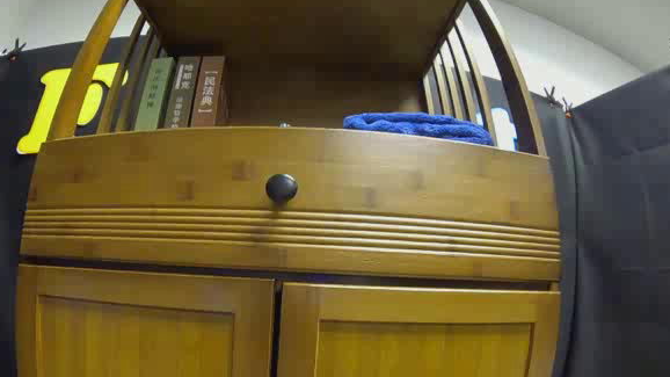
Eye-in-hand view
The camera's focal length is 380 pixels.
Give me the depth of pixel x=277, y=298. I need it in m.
Around 0.288 m.
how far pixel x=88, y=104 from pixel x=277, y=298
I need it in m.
Around 0.775 m.
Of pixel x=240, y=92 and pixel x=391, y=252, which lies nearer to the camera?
Pixel x=391, y=252.
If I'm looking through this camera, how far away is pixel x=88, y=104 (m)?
Around 0.732 m.
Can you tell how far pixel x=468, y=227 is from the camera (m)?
Around 0.321 m.
